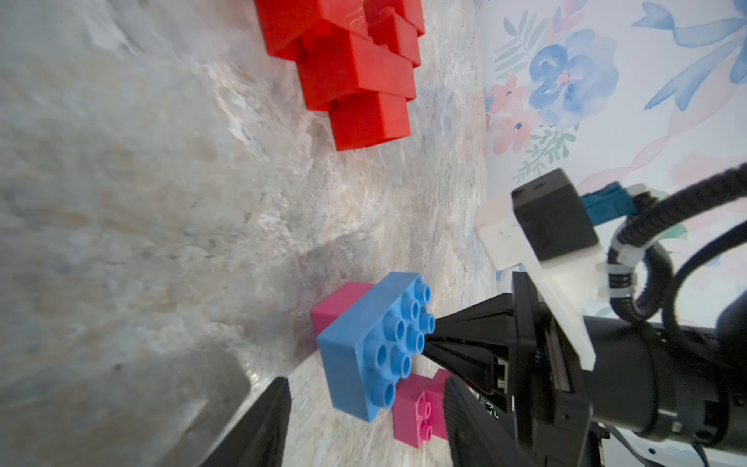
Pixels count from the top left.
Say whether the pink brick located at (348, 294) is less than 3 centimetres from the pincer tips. No.
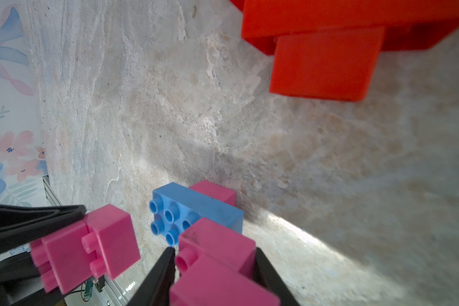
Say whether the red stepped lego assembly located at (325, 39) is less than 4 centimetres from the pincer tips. No.
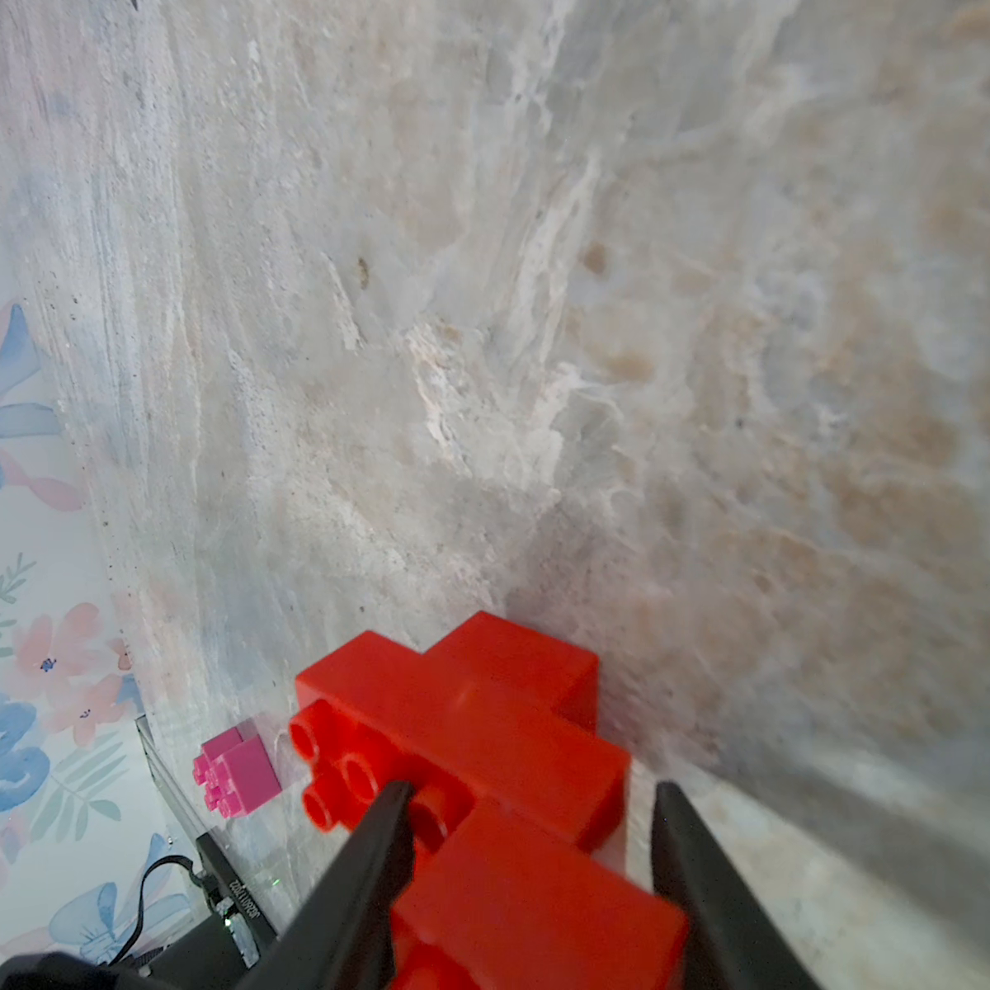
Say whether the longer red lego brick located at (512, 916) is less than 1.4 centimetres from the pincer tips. No.
